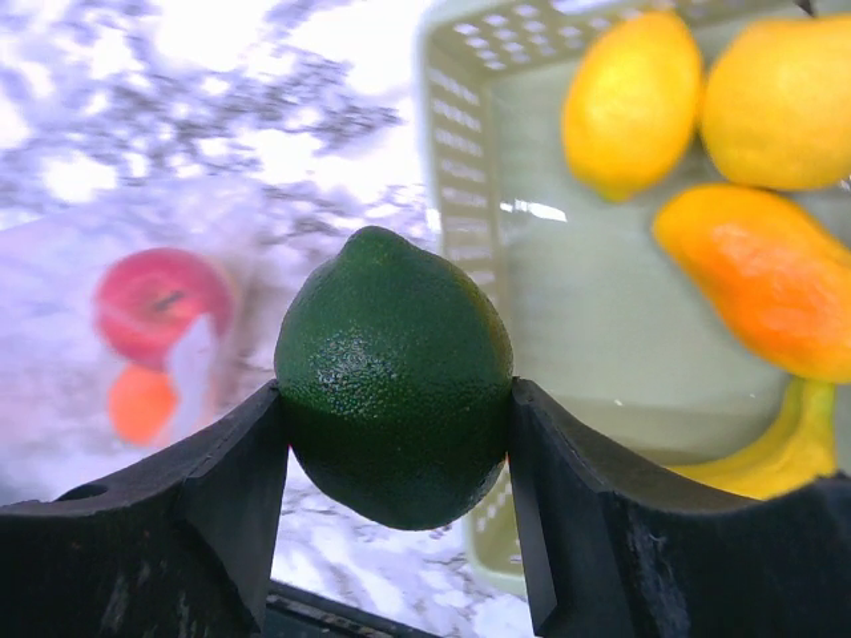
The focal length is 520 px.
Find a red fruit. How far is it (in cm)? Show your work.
Location: (154, 291)
Endpoints: (102, 335), (218, 273)
Size in the image = √((218 − 102)² + (335 − 273)²) = 132 px
True size ≈ 7.8 cm
Distance = focal length × true size / size in the image = 520 × 7.8 / 132 = 30.7 cm
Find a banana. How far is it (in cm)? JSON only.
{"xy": [793, 452], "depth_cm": 23.8}
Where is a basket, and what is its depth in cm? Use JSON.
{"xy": [595, 309], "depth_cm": 31.1}
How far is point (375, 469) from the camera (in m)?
0.117
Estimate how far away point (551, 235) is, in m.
0.316
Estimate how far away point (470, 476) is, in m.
0.122
